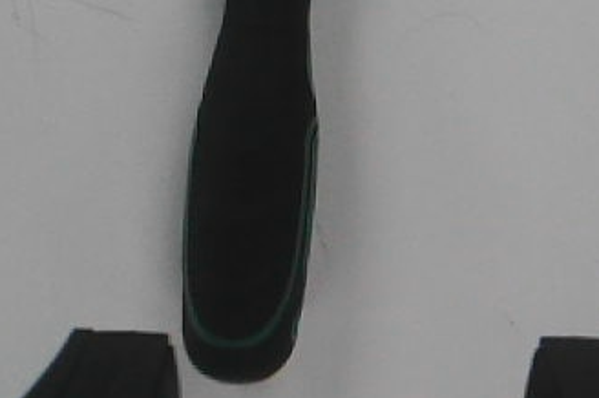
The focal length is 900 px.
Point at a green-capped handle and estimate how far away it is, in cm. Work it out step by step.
Position in the image: (254, 145)
Edge pixels: (193, 138), (315, 148)
Size in the image = sqrt((315 - 193)^2 + (148 - 138)^2) = 122 px
True size: about 3.0 cm
Depth = focal length * true size / size in the image = 900 * 3.0 / 122 = 22.1 cm
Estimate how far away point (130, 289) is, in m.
0.22
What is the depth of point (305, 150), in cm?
21.9
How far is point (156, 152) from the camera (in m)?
0.22
